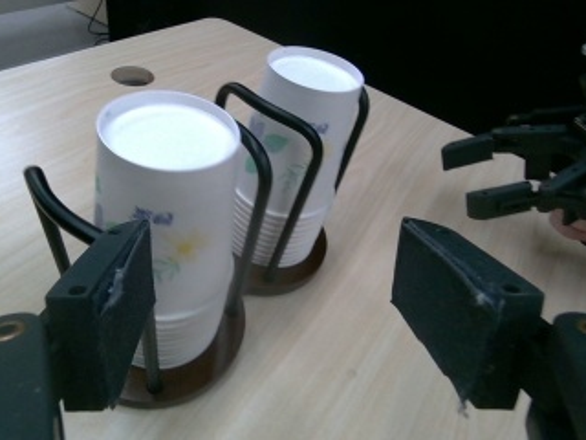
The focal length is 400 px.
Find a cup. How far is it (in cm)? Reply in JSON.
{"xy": [167, 132], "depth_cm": 15.6}
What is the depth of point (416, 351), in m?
0.267
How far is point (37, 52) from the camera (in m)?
1.761
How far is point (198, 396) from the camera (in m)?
0.222
